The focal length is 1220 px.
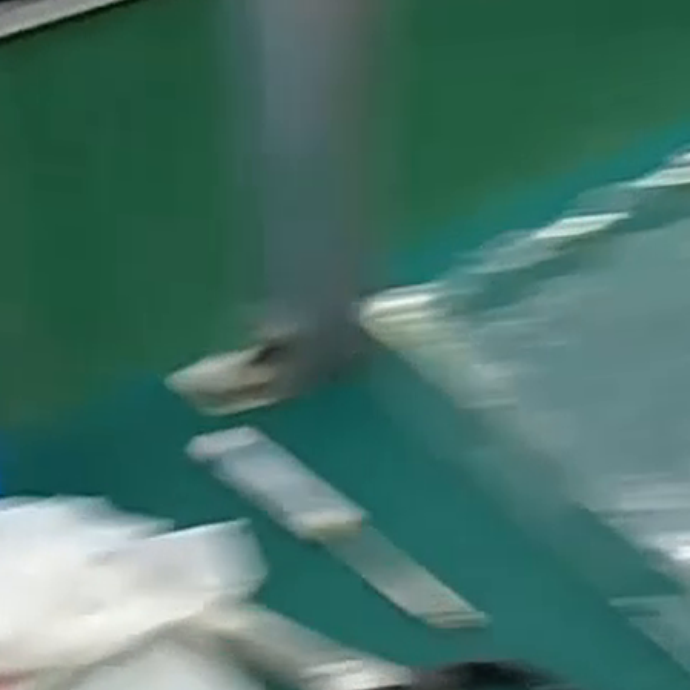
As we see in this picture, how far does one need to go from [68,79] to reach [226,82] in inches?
5.85

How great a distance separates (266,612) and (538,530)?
0.350ft

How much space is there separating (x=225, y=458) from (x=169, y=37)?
1.855ft

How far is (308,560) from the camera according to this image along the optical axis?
0.454 m

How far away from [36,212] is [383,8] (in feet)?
1.115

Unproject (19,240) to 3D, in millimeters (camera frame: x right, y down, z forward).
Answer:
(-242, -78, 890)

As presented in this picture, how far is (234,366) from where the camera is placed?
541 mm

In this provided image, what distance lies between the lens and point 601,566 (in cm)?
44.6

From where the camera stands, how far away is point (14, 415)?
2.909 feet

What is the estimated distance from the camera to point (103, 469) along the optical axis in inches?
36.82

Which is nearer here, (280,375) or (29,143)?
(280,375)

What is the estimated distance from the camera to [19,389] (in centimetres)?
89.2

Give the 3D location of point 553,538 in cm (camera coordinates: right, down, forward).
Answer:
(7.7, 7.2, 45.7)

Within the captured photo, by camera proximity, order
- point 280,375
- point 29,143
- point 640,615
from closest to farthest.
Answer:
point 640,615 → point 280,375 → point 29,143

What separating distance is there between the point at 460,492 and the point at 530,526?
0.032 metres

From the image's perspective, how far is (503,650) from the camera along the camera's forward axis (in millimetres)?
422

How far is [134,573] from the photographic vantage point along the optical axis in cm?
43.8

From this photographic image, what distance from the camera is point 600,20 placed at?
1017 mm

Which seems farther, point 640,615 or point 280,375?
point 280,375

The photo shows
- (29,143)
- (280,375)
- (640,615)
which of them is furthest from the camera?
(29,143)

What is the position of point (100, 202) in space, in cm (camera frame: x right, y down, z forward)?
(-19.0, -11.1, 93.8)

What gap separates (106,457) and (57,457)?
0.042 m
